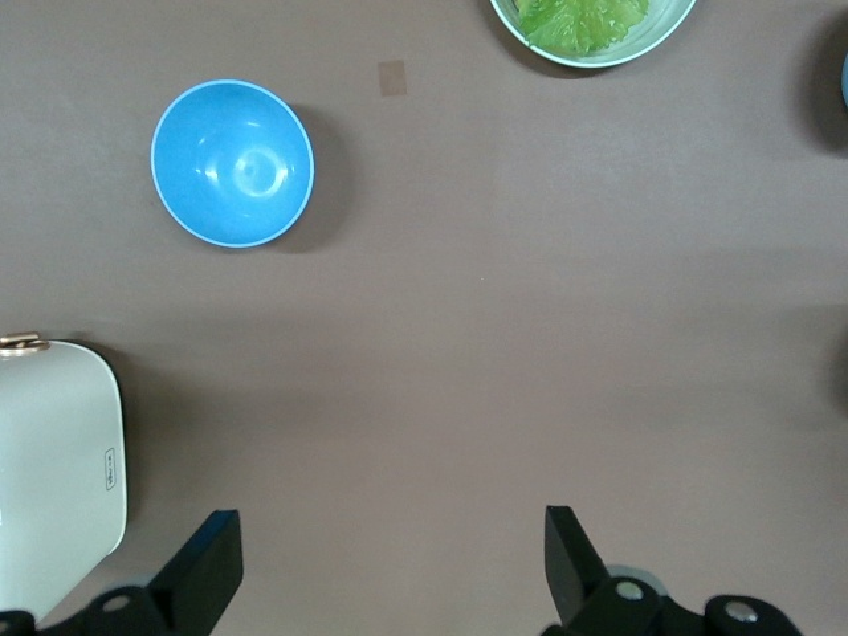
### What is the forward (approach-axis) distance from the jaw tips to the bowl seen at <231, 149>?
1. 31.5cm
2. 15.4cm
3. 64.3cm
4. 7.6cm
1

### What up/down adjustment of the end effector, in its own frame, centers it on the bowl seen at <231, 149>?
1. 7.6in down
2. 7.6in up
2

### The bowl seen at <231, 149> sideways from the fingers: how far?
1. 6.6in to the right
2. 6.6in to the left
2

